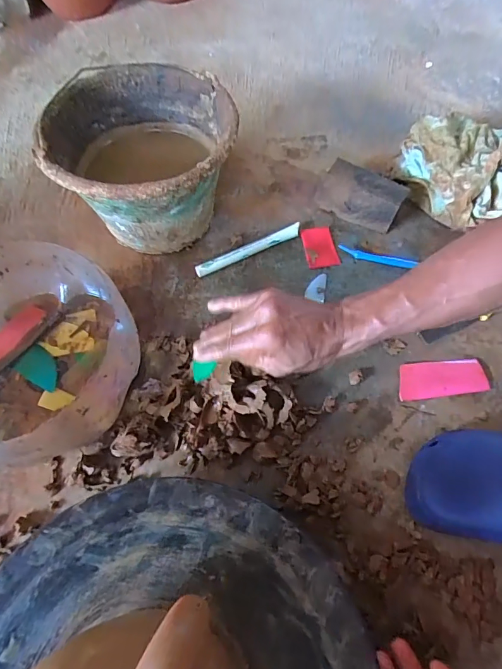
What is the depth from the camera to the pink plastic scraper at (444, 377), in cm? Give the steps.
Edge pixels: (398, 383), (486, 374)
Actual span parallel to the image plane ≈ 11.3 cm
Apparent span = √((486 − 398)² + (383 − 374)²) = 88 px
Focal length ≈ 410 px
Depth = focal length × actual span ÷ apparent span = 410 × 11.3 ÷ 88 = 52.6 cm
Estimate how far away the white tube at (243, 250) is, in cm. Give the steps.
Edge pixels: (196, 273), (299, 228)
Actual span parallel to the image plane ≈ 17.1 cm
Apparent span = √((299 − 196)² + (273 − 228)²) = 112 px
Depth = focal length × actual span ÷ apparent span = 410 × 17.1 ÷ 112 = 62.6 cm
